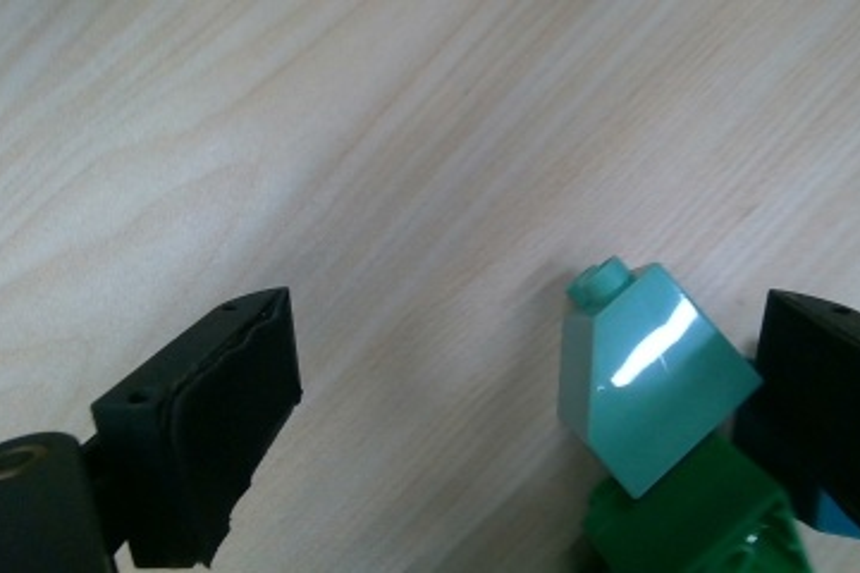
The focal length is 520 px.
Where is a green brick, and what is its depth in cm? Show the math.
Location: (686, 512)
Edges: (588, 503), (789, 503)
Size in pixels = 789 − 588 = 201 px
Real size ≈ 3.6 cm
Depth = focal length × real size / size in pixels = 520 × 3.6 / 201 = 9.3 cm
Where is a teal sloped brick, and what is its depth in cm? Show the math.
Location: (646, 383)
Edges: (566, 293), (699, 440)
Size in pixels = √((699 − 566)² + (440 − 293)²) = 198 px
Real size ≈ 3.8 cm
Depth = focal length × real size / size in pixels = 520 × 3.8 / 198 = 10.0 cm
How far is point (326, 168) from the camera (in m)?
0.126
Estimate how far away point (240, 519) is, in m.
0.121
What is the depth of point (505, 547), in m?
0.121
